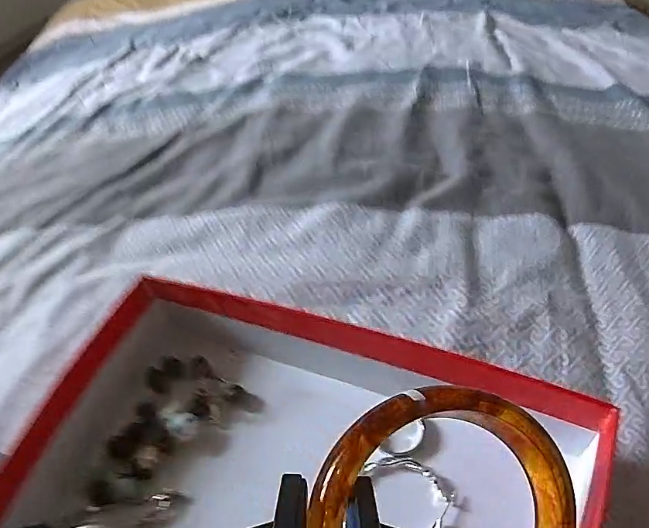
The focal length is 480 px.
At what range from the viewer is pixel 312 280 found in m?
0.235

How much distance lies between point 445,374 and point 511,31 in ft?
1.977

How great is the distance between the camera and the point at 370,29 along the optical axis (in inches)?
24.52

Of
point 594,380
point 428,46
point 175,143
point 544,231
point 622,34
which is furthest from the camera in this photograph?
point 622,34

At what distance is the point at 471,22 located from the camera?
62.6cm

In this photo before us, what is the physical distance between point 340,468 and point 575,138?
319 millimetres

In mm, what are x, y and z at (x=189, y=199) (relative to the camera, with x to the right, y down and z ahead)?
(-93, -47, 323)

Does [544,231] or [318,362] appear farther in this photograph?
[544,231]

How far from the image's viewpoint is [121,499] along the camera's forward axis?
165 mm

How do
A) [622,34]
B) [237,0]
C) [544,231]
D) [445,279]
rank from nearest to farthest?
[445,279]
[544,231]
[622,34]
[237,0]

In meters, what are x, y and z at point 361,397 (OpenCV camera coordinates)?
(0.015, 0.053, 0.184)

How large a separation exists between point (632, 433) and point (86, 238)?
0.346 metres

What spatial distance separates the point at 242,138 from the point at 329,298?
0.210 metres

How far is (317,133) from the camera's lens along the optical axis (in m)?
0.363

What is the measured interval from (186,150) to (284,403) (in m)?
0.271

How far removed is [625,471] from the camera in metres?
0.138

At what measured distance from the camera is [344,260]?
0.790 feet

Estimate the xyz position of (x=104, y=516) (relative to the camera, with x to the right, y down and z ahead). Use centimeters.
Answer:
(-9.3, 10.0, 16.1)

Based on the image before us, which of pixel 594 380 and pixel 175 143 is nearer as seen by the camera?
pixel 594 380

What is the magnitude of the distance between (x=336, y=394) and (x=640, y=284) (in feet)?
0.533

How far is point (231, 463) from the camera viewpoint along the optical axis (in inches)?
6.79

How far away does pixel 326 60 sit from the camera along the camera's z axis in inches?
20.49

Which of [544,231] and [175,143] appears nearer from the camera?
[544,231]
